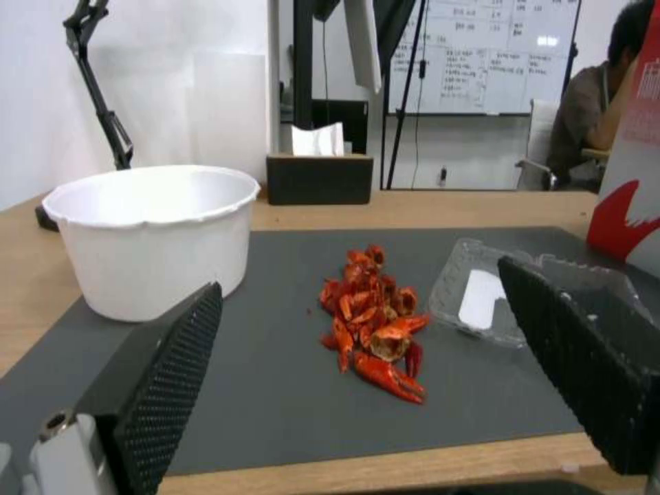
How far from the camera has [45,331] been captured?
1.114ft

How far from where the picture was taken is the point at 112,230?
1.014ft

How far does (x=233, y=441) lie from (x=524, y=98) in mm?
3195

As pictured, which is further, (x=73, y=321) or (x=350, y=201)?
(x=350, y=201)

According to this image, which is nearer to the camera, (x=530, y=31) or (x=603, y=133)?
(x=603, y=133)

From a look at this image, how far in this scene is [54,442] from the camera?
0.203 feet

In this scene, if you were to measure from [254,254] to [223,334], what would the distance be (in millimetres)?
177

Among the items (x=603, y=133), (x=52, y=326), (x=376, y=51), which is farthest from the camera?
(x=603, y=133)

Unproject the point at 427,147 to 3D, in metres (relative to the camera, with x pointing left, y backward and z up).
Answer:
(-0.880, -2.985, 0.691)

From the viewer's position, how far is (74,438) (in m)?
0.062

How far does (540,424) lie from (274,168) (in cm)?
56.6

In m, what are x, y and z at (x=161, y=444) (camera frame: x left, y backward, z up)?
(0.041, -0.082, -0.036)

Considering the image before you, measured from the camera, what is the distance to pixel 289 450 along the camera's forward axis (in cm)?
24.2

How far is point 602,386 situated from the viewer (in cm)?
7.4

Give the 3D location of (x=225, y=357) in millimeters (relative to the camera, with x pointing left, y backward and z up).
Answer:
(98, -320, -76)

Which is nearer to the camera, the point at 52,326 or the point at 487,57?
the point at 52,326

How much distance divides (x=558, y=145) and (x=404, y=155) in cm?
127.9

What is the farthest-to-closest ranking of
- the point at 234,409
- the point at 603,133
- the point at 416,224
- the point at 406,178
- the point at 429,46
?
the point at 406,178, the point at 429,46, the point at 603,133, the point at 416,224, the point at 234,409

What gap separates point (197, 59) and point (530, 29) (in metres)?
2.822

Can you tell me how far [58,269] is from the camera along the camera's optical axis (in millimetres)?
450

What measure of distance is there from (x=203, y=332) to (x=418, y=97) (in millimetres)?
2792

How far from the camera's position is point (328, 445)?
24.6cm

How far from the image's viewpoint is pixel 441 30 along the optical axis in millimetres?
2504
